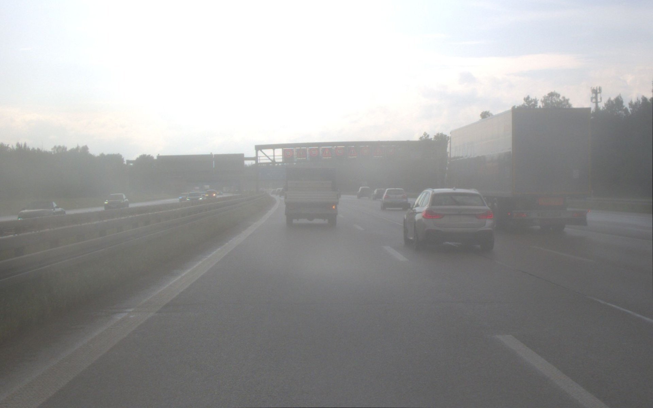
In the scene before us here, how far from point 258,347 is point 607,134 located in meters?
27.1

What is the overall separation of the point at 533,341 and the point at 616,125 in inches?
1043

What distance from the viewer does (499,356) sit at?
9.74m

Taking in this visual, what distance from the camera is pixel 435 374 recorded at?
8831 mm

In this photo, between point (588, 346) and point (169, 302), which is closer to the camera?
point (588, 346)

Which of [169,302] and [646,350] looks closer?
[646,350]

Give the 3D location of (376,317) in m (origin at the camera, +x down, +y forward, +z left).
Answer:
(1.29, 12.87, -0.58)

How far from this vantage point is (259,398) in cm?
803

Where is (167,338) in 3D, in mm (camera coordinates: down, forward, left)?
(1341, 11337, 1522)

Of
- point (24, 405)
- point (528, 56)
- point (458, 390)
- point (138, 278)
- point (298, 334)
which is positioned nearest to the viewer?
point (24, 405)

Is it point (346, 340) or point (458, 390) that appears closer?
point (458, 390)

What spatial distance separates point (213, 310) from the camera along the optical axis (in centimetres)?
1342

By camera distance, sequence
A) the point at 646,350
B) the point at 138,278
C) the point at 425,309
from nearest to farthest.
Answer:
the point at 646,350
the point at 425,309
the point at 138,278

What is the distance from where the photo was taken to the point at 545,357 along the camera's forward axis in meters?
9.79

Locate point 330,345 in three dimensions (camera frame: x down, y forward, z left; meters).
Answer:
(1.29, 10.39, -0.05)

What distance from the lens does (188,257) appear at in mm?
22772

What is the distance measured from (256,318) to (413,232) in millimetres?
13088

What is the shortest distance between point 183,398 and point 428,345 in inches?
121

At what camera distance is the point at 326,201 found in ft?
150

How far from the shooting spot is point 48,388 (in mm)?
8339

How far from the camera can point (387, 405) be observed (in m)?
7.64

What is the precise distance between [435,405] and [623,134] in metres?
29.5

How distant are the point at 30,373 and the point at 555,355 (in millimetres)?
4367
